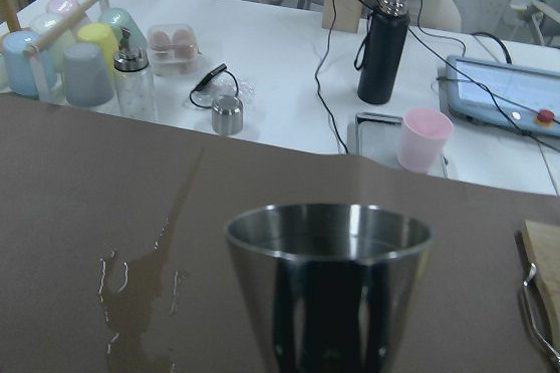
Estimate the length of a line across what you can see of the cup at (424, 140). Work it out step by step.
Actual size ~ 6.6 cm
Edges: (400, 129), (441, 149)
Size in the image = sqrt((441 - 400)**2 + (149 - 129)**2) = 46 px
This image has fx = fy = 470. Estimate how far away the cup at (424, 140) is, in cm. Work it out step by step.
Distance = focal length * actual size / size in the image = 470 * 6.6 / 46 = 67.4 cm
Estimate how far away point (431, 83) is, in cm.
102.8
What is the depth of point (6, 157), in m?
0.61
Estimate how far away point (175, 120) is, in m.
0.85
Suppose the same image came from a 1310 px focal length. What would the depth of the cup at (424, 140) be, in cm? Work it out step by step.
Distance = focal length * actual size / size in the image = 1310 * 6.6 / 46 = 188.0 cm
